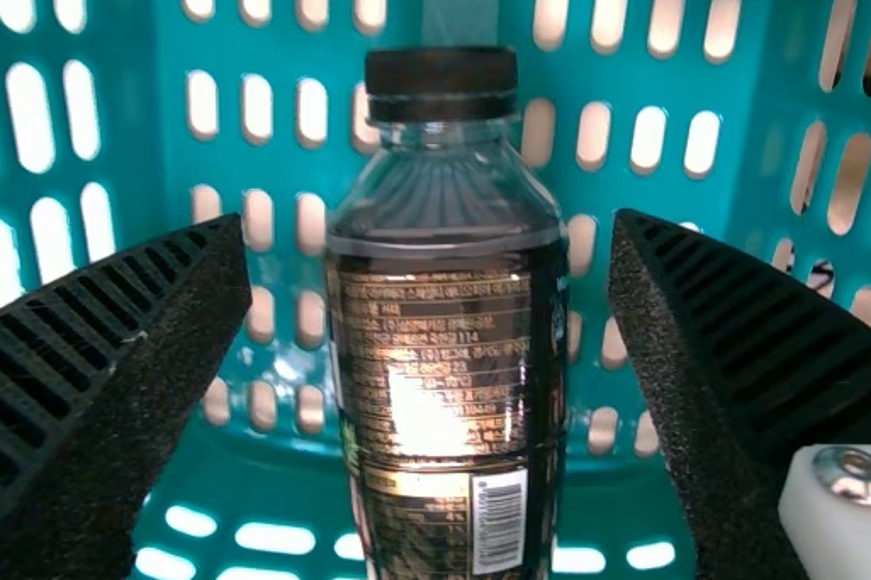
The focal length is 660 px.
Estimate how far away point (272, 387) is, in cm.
25.6
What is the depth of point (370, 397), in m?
0.17
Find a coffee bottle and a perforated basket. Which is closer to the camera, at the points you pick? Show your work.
Coffee bottle: pixel (450, 380), depth ~ 16.8 cm
Perforated basket: pixel (642, 156), depth ~ 22.4 cm
Depths: 16.8 < 22.4
Closer: coffee bottle
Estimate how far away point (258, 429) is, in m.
0.26
